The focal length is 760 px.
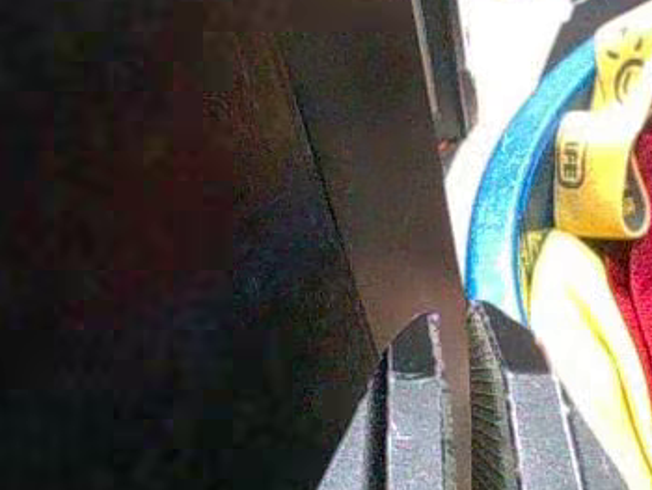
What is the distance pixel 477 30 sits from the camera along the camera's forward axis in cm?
117.8

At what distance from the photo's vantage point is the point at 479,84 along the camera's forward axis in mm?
1195

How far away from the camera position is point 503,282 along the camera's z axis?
0.188m

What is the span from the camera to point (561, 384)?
0.087 meters

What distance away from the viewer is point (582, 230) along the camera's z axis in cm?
22.7

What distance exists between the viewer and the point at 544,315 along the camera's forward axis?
20.3cm

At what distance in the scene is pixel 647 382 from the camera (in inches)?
7.97

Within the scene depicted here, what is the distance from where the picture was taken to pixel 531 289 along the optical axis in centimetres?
21.2
